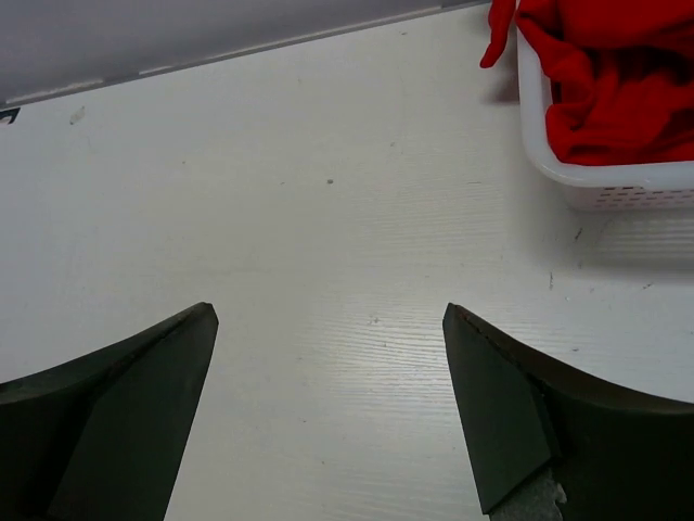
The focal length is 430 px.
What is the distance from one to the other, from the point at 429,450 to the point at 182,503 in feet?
0.703

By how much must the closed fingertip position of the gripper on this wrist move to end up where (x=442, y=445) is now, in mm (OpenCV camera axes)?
(76, 114, 160)

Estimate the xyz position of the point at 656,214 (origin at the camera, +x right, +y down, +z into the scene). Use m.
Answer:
(0.238, -0.040, 0.323)

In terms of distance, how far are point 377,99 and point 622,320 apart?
31.7cm

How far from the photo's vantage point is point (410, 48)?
473mm

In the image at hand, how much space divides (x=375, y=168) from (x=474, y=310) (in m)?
0.174

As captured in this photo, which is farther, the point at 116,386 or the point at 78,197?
the point at 78,197

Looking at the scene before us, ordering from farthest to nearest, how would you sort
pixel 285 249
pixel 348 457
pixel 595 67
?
1. pixel 285 249
2. pixel 348 457
3. pixel 595 67

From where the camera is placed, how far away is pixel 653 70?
282 mm

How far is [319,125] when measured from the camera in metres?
0.472

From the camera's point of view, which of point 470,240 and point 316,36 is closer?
point 470,240

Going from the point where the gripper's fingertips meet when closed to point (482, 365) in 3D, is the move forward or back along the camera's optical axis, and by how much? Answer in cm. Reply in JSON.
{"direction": "back", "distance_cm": 3.9}

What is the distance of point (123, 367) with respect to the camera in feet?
0.292

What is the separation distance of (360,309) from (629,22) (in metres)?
0.272

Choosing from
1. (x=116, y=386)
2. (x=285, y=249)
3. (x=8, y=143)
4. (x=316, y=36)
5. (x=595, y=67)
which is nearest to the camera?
(x=116, y=386)

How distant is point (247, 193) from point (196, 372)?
35.9 centimetres

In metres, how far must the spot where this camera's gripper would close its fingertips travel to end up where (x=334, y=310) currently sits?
0.230

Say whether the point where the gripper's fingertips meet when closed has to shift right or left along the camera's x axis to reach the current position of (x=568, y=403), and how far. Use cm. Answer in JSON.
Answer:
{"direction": "right", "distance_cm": 4.2}

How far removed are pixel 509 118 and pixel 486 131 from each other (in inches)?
0.94

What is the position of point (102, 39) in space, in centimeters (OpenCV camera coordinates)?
(-35.8, -33.2, 61.3)

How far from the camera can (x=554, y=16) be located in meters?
0.285

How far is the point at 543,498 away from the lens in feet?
0.252

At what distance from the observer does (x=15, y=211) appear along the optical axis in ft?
1.971

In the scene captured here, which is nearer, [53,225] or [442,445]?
[442,445]

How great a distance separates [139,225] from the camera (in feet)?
1.654

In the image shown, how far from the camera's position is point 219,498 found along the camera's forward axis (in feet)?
1.135

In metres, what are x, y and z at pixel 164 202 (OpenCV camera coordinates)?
(-0.219, -0.077, 0.505)
